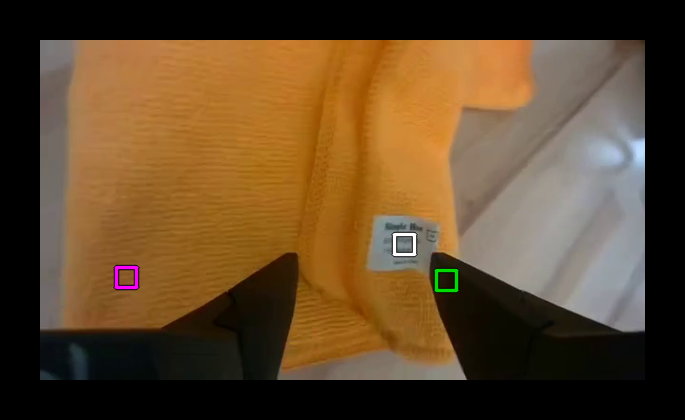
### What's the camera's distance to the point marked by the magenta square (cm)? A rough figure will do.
9

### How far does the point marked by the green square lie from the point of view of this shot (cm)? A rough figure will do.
9

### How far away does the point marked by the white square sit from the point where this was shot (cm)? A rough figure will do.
12

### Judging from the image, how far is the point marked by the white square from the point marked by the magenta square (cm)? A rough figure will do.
9

